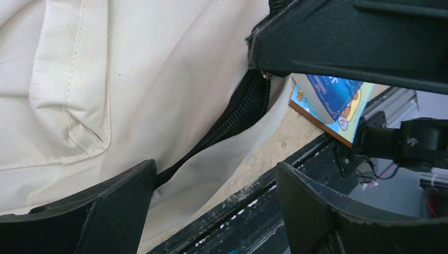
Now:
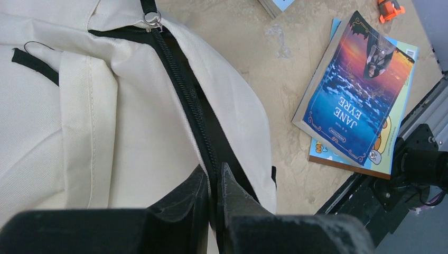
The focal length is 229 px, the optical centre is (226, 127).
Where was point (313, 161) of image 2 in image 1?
[292, 106]
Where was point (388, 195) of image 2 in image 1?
[346, 161]
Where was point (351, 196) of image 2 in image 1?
[317, 154]
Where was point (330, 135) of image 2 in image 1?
[314, 82]
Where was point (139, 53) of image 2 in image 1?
out of view
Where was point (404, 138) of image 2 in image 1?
[366, 118]
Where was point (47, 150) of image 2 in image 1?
out of view
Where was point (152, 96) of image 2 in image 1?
out of view
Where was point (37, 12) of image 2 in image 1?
out of view
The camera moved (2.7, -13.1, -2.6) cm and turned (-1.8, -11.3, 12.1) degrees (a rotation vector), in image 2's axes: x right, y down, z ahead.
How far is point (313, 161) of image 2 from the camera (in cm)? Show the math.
Match in image 1: (292, 106)
Lens distortion: small
Corrected for the turn = (292, 106) rotated by (1.8, 11.3, -12.1) degrees = (337, 77)
Shift in y = 77 − 161 = -84 px
Pixels from centre = 77 − 127 = -50 px
Depth = (focal length × move down − pixels from centre × move ahead) ÷ shift = (229 × (-13.1) − (-50) × (-2.6)) ÷ (-84) = (-2999.9 − 130) ÷ (-84) = -3129.9 ÷ (-84) = 37.3 cm
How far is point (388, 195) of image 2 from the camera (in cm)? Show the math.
Match in image 1: (346, 161)
Lens distortion: small
Corrected for the turn = (346, 161) rotated by (1.8, 11.3, -12.1) degrees = (415, 123)
Shift in y = 123 − 195 = -72 px
Pixels from centre = 123 − 127 = -4 px
Depth = (focal length × move down − pixels from centre × move ahead) ÷ shift = (229 × (-13.1) − (-4) × (-2.6)) ÷ (-72) = (-2999.9 − 10.4) ÷ (-72) = -3010.3 ÷ (-72) = 41.8 cm
